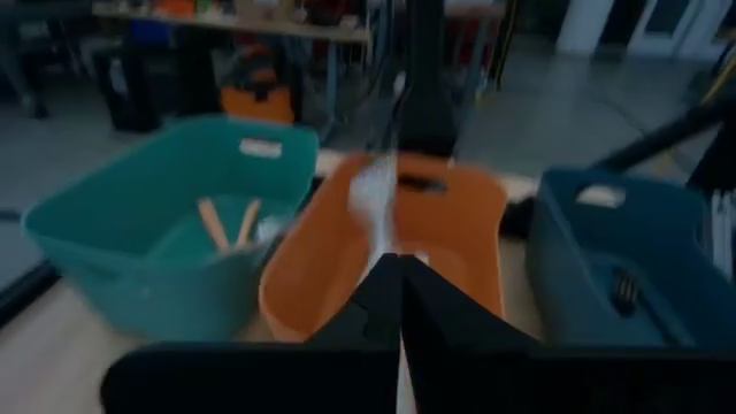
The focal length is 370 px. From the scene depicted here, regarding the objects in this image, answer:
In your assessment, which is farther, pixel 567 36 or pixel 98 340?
pixel 567 36

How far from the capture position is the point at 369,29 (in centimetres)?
240.4

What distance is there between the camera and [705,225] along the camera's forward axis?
1.424 ft

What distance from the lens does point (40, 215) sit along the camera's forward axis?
30.7 centimetres

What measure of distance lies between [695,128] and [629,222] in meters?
0.126

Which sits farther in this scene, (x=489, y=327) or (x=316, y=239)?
(x=316, y=239)

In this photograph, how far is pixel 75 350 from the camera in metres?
0.330

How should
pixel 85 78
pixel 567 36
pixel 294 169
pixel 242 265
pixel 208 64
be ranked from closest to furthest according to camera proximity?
pixel 242 265
pixel 294 169
pixel 208 64
pixel 85 78
pixel 567 36

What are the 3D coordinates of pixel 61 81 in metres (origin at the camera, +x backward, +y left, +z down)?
(-3.320, 2.785, -1.167)

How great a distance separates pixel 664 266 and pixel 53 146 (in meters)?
3.125

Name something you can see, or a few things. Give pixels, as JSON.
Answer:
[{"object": "fork", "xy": [374, 207]}]

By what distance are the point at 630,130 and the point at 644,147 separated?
11.845 feet

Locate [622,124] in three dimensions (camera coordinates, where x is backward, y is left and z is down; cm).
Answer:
(-344.5, -235.7, -80.1)

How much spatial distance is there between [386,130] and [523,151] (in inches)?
102.73

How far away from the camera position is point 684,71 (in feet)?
17.461

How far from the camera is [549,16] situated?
523.0cm

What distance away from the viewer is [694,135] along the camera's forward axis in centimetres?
41.9

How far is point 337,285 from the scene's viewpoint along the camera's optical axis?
39.5cm
